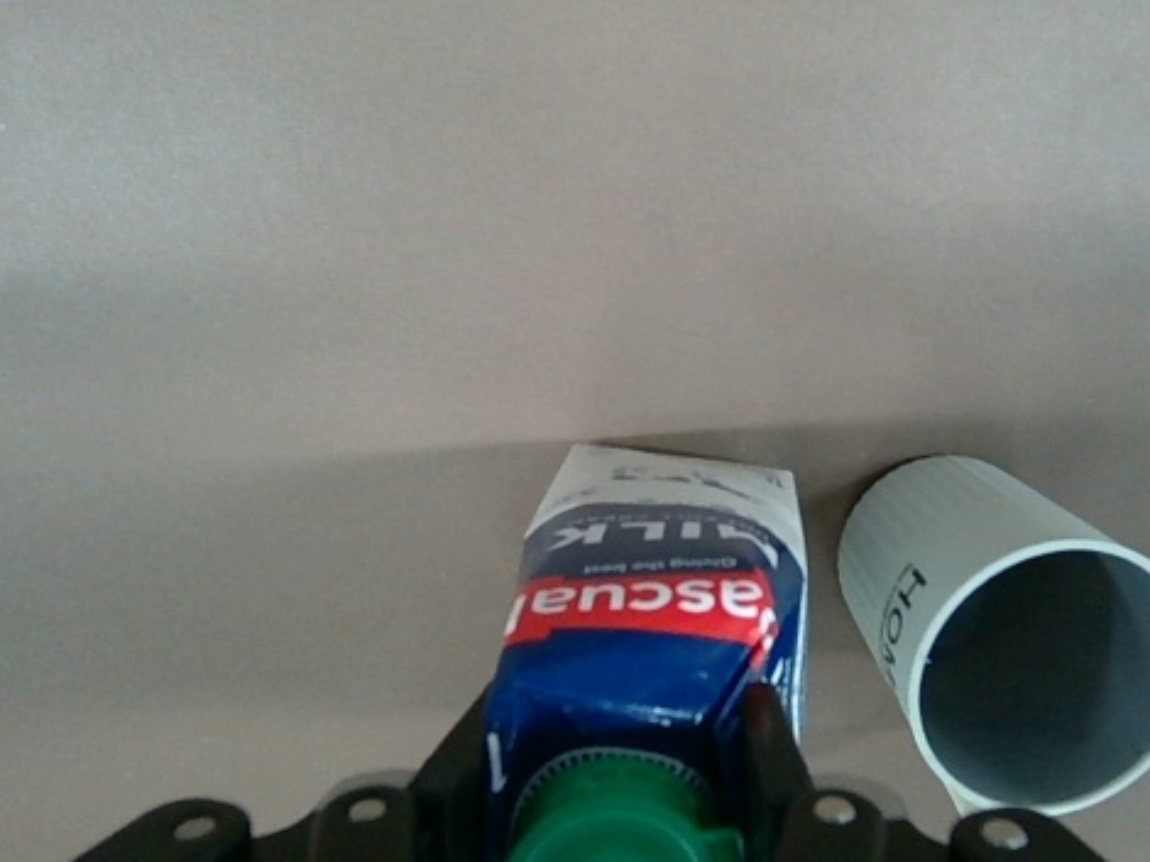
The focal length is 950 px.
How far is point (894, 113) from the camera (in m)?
0.32
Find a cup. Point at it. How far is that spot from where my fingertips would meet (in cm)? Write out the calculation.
Where the fingertips would meet: at (628, 768), depth: about 16.4 cm
Cup: at (1085, 686), depth: about 30.2 cm
Forward = object depth - fingertip depth = 30.2 - 16.4 = 13.8 cm
Right of the fingertips: about 13.7 cm
Down from the fingertips: about 2.6 cm
Total distance = sqrt(forward^2 + right^2 + down^2) = sqrt(13.8^2 + 13.7^2 + 2.6^2) = 19.6 cm
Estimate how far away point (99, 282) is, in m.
0.31
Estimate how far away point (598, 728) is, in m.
0.15
